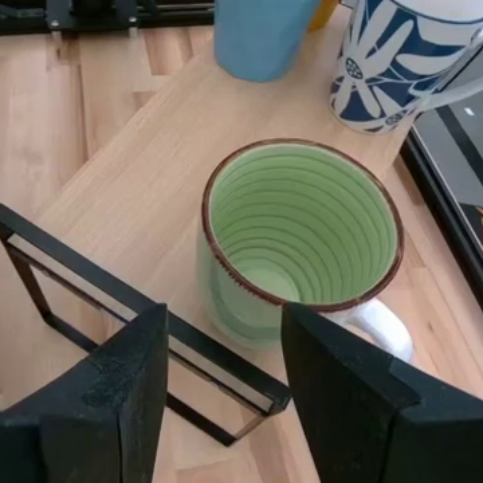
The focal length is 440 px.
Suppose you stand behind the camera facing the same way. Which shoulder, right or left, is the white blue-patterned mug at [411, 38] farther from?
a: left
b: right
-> a: left
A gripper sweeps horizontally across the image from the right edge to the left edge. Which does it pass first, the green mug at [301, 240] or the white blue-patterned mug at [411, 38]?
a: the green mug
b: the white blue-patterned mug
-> b: the white blue-patterned mug
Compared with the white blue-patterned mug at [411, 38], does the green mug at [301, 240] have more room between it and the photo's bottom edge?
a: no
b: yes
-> a: no
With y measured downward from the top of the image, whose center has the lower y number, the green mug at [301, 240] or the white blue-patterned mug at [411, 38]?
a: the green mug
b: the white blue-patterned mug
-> b: the white blue-patterned mug
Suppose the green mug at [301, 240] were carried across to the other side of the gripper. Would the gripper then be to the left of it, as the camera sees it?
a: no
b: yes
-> a: no
